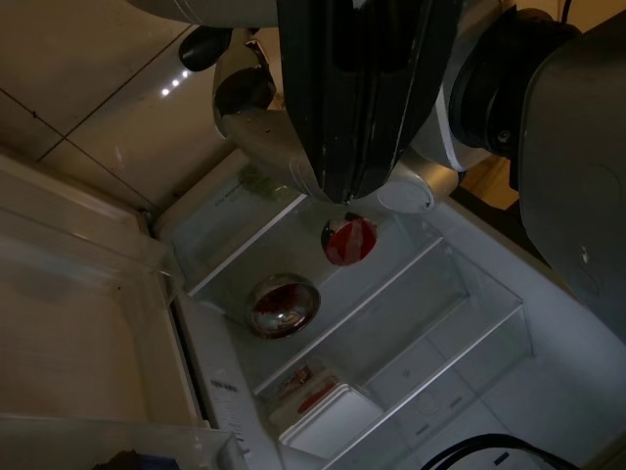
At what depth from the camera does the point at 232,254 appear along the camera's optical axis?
29.89 inches

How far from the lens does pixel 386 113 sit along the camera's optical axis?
0.07 meters

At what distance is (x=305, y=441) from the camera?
665 mm

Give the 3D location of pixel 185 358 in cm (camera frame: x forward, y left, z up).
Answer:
(64.3, 21.3, -19.5)

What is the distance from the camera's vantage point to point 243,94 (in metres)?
0.59

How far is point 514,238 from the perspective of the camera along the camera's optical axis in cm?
51.0

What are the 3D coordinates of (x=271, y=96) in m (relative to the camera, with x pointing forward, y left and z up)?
(0.596, 0.065, 0.224)

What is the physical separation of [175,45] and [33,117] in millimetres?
305

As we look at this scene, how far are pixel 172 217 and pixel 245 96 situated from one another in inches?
17.24

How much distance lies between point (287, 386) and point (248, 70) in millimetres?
544

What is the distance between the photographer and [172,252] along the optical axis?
0.86 m

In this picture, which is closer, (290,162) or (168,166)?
(290,162)

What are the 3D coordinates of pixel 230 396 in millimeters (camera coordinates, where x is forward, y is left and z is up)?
(644, 139, -258)

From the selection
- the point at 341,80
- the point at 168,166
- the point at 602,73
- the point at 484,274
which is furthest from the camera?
the point at 168,166

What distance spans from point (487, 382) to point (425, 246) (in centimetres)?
32.4

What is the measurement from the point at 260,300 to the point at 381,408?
1.028 ft

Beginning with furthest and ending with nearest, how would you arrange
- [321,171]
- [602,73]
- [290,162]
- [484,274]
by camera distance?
[484,274] → [290,162] → [602,73] → [321,171]

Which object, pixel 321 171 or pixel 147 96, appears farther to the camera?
pixel 147 96

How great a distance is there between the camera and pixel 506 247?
51.0cm

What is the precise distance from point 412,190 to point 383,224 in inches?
20.55

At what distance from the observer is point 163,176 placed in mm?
911

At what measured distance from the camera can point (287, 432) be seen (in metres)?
0.64

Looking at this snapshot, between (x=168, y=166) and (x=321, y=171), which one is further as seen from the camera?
(x=168, y=166)
